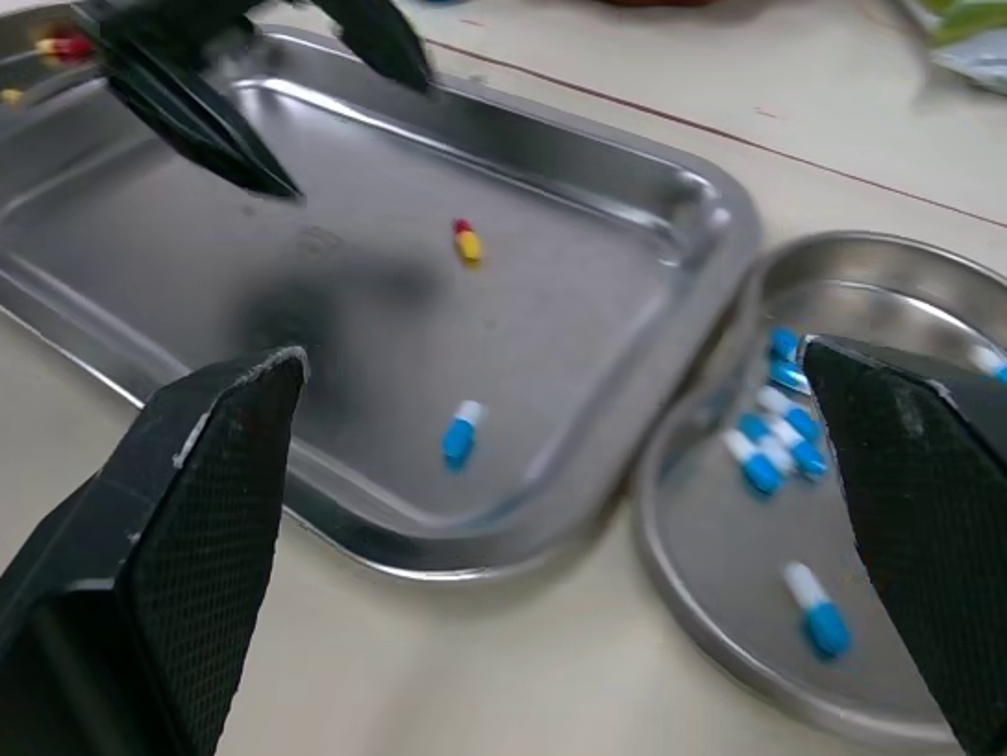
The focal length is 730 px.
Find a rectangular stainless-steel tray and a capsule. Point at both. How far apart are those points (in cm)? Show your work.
Rectangular stainless-steel tray: pixel (186, 284), depth ~ 27.7 cm
Capsule: pixel (824, 627), depth ~ 17.5 cm
Difference across the image ~ 21.7 cm
Depth difference = 27.7 - 17.5 = 10.2 cm
Distance = sqrt(difference across the image**2 + depth difference**2) = sqrt(21.7**2 + 10.2**2) = 24.0 cm
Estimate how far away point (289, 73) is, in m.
0.385
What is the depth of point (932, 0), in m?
0.375
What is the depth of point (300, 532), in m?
0.198
